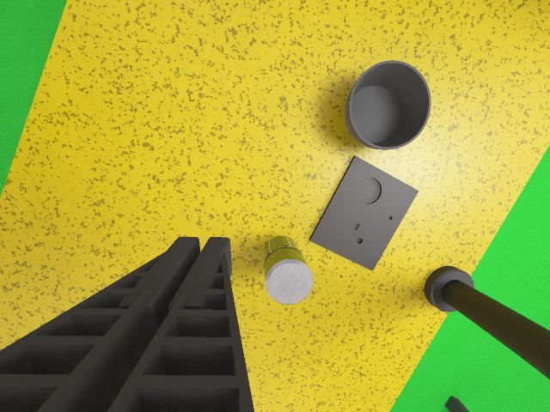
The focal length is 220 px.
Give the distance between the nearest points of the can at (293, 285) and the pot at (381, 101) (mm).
195 millimeters
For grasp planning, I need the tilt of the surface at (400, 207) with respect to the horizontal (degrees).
0 degrees
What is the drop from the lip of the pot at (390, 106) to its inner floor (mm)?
51 millimeters
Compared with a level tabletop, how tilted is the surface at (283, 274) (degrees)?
0 degrees
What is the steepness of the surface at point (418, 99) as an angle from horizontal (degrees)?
80 degrees
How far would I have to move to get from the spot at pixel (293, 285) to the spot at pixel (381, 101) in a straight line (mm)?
337 millimeters
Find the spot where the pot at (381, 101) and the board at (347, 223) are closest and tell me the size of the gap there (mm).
21 millimeters
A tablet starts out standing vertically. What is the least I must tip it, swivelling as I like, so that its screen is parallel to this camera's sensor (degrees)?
81 degrees
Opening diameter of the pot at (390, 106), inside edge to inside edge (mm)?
120 millimeters
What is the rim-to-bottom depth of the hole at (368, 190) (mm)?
5 millimeters
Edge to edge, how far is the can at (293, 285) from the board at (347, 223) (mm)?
24 millimeters
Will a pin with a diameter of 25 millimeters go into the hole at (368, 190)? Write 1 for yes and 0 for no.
1
